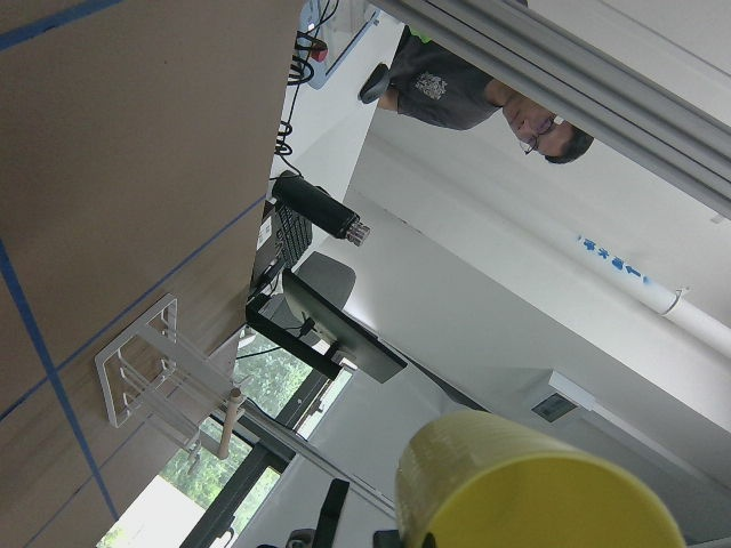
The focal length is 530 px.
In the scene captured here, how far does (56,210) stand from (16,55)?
5.84 inches

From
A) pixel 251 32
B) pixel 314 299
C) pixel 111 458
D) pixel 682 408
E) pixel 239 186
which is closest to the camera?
pixel 251 32

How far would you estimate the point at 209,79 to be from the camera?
53.0 cm

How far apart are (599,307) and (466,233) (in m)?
0.701

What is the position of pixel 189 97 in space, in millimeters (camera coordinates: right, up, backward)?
(-172, 175, -517)

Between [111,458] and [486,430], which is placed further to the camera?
[111,458]

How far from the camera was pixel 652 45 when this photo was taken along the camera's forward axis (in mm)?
2126

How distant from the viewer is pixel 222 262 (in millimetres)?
848

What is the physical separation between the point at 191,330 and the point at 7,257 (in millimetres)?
487

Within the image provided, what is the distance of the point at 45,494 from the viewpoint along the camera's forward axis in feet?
2.515

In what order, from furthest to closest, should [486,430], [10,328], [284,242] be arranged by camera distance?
[284,242], [10,328], [486,430]

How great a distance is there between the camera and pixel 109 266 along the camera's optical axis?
22.39 inches

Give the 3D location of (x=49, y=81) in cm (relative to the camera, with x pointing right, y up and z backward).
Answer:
(-21.9, 13.6, -36.7)

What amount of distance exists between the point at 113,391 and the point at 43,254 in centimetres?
35.9

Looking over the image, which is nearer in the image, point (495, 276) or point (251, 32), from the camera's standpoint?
point (251, 32)

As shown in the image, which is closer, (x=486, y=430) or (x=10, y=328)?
(x=486, y=430)

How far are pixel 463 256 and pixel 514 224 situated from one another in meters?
0.366

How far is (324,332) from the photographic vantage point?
4.213 ft

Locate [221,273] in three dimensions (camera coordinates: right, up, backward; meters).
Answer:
(-0.238, 0.006, -0.873)

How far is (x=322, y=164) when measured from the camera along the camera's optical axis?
4.437 ft

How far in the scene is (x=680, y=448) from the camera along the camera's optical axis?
2.503 meters

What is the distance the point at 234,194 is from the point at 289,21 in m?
0.245

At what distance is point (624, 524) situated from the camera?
0.591ft
